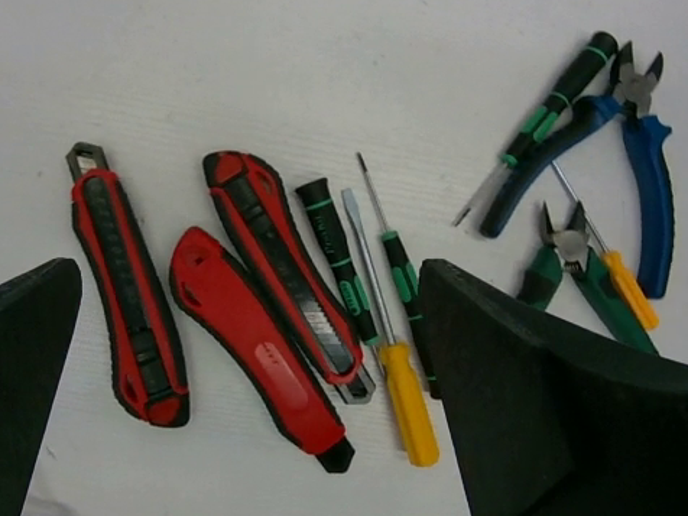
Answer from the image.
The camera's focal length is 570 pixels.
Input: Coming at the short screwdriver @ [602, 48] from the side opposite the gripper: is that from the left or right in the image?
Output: right
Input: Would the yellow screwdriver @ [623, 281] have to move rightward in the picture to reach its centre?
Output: no
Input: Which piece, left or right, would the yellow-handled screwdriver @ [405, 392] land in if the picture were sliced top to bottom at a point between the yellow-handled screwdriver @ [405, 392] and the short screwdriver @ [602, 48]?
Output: left
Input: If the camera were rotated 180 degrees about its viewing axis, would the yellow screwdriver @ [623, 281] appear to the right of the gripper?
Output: no
